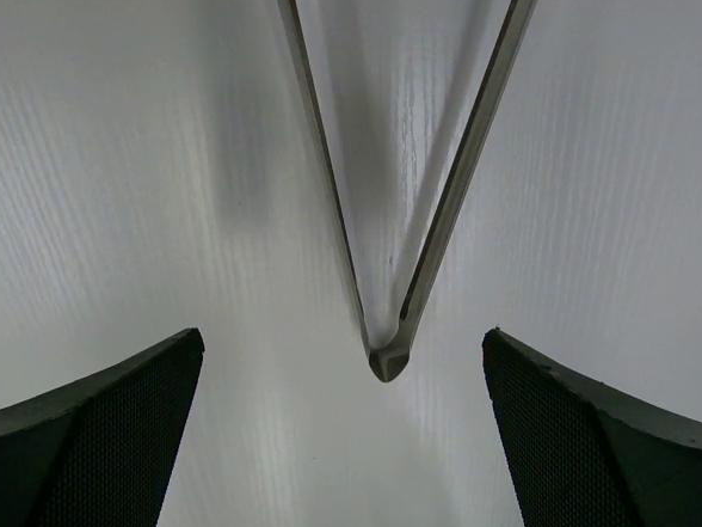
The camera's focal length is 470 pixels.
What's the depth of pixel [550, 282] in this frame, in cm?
22.9 centimetres

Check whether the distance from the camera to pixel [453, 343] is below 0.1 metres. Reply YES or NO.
NO

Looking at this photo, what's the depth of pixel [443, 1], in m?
0.176 metres

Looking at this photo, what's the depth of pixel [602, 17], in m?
0.182 metres

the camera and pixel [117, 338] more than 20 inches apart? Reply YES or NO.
NO

